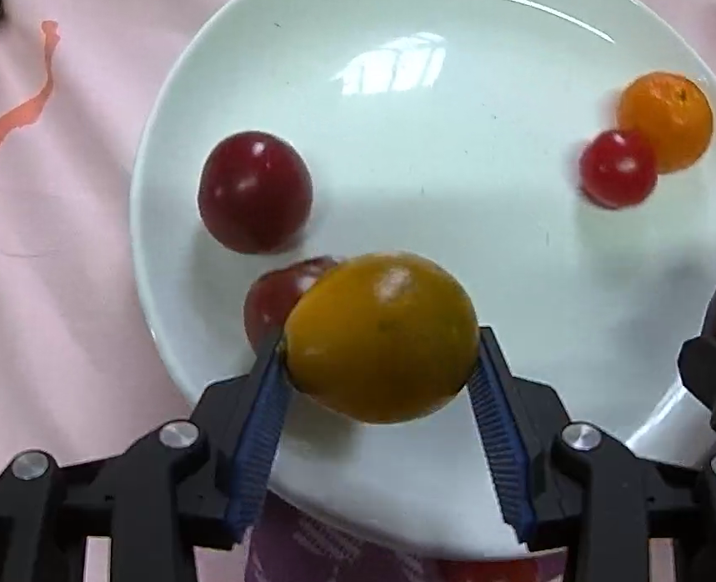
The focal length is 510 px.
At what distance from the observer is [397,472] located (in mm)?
158

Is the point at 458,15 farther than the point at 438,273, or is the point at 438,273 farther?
the point at 458,15

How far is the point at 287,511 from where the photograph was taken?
164 mm

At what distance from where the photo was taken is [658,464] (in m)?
0.074

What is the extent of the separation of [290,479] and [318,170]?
0.113 m

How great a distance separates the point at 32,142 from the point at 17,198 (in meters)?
0.028

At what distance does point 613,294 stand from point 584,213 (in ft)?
0.116

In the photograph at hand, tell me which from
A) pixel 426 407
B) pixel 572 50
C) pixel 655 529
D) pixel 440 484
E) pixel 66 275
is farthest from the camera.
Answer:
pixel 572 50

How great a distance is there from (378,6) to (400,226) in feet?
0.337

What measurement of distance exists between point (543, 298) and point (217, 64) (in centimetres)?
15.4

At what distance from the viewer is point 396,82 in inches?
7.99

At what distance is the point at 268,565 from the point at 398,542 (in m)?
0.054

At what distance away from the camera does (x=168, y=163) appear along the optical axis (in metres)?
0.168

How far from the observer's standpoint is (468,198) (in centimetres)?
19.2

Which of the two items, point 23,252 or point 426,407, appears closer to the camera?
point 426,407

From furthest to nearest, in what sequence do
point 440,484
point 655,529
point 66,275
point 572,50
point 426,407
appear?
point 572,50
point 66,275
point 440,484
point 426,407
point 655,529

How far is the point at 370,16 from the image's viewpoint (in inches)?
7.96

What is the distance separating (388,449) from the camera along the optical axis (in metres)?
0.164

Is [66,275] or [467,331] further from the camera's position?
[66,275]

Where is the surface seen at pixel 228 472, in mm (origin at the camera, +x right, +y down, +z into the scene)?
(-21, 30, 79)

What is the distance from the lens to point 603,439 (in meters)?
0.079

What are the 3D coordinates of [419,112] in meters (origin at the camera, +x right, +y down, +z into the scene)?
(0.025, -0.073, 0.200)

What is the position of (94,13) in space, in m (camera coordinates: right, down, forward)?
(-0.136, -0.134, 0.206)
